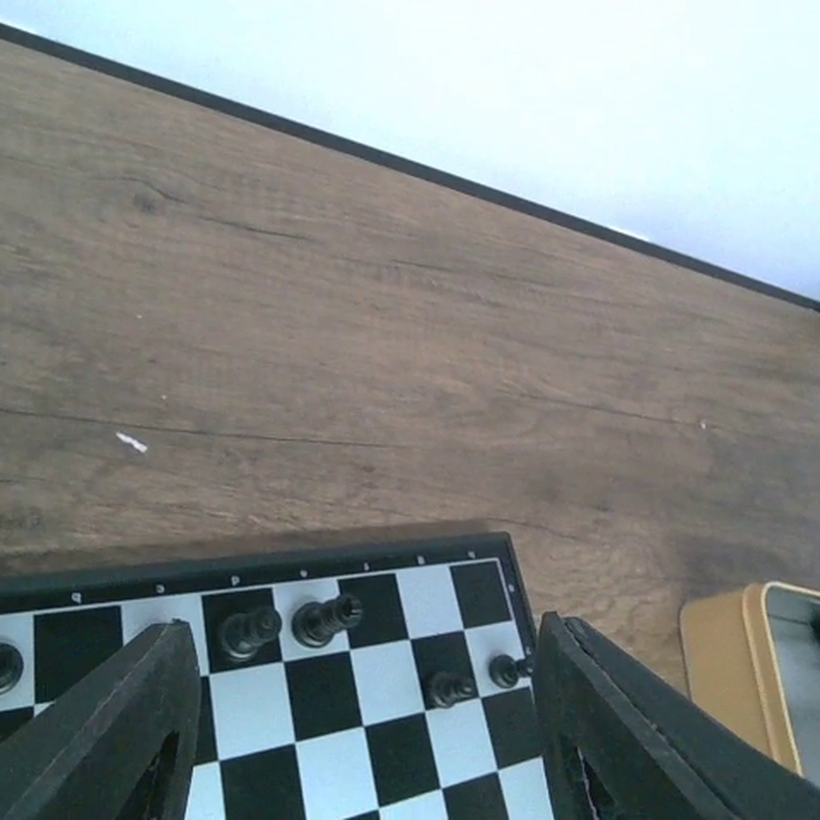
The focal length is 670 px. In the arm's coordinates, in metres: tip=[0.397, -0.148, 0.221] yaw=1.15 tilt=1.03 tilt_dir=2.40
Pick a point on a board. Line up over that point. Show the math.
Board: at (332, 730)
Going straight down, the gripper lands at: (125, 744)
Offset right in the image ≈ 0.080 m
Offset up in the image ≈ 0.006 m
Image right, in the arm's axes = (cos(yaw), sin(yaw)) = (cos(1.15), sin(1.15)) = (0.408, 0.913)
Image up, in the arm's axes = (-sin(yaw), cos(yaw)) = (-0.913, 0.408)
Move = offset right × image right + offset up × image up = 0.080 × (0.408, 0.913) + 0.006 × (-0.913, 0.408) = (0.027, 0.075) m
Goal = tip + move = (0.397, -0.148) + (0.027, 0.075) = (0.424, -0.073) m
Distance to move = √(0.027² + 0.075²) = 0.080 m
Lined up to begin with (within 0.02 m)? 0.080 ≥ 0.02, so no
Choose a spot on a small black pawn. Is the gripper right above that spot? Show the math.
Small black pawn: at (248, 631)
Going straight down, the gripper lands at: (125, 744)
Offset right in the image ≈ 0.037 m
Offset up in the image ≈ 0.041 m
Image right, in the arm's axes = (cos(yaw), sin(yaw)) = (cos(1.15), sin(1.15)) = (0.408, 0.913)
Image up, in the arm's axes = (-sin(yaw), cos(yaw)) = (-0.913, 0.408)
Move = offset right × image right + offset up × image up = 0.037 × (0.408, 0.913) + 0.041 × (-0.913, 0.408) = (-0.022, 0.051) m
Goal = tip + move = (0.397, -0.148) + (-0.022, 0.051) = (0.375, -0.097) m
Distance to move = √((-0.022)² + 0.051²) = 0.056 m
Lined up (within 0.02 m)? 0.056 ≥ 0.02, so no
